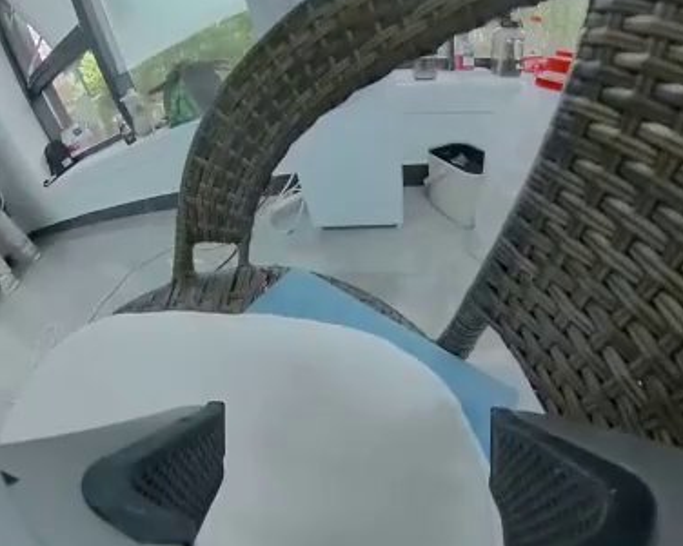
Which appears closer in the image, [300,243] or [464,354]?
[464,354]

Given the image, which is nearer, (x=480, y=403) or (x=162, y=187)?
(x=480, y=403)

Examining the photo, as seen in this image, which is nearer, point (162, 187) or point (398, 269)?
point (398, 269)

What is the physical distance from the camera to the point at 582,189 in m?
0.080

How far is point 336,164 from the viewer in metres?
0.727

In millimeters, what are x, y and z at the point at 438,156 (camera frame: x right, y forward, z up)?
(325, 849, 393)

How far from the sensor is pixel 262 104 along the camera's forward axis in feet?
0.618

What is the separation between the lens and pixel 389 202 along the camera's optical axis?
80.1 centimetres

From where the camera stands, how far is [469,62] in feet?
2.311

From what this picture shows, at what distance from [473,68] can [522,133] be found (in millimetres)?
488

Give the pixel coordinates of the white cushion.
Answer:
(293, 481)

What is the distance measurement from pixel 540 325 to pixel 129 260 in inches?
56.90

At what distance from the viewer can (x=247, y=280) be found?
0.263 metres

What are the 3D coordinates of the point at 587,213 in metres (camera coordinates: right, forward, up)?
(0.092, 0.080, 0.023)

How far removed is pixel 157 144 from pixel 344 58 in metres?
1.346

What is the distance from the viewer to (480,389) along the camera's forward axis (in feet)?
0.530

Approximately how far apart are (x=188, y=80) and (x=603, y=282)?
1.406 meters

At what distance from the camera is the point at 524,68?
0.698 m
